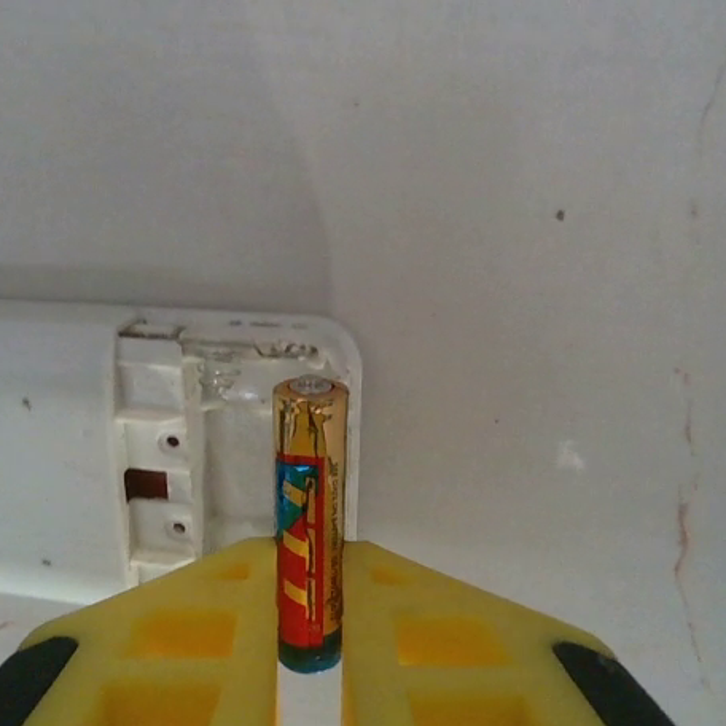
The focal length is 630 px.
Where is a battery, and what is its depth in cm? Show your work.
Pixel: (311, 405)
Opposite edges: (311, 376), (311, 672)
Span in pixels = 672 - 376 = 296 px
Actual span ≈ 4.0 cm
Depth = focal length × actual span / span in pixels = 630 × 4.0 / 296 = 8.5 cm
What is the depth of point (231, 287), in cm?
10.4
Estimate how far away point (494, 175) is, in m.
0.09
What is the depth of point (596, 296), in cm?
9.4
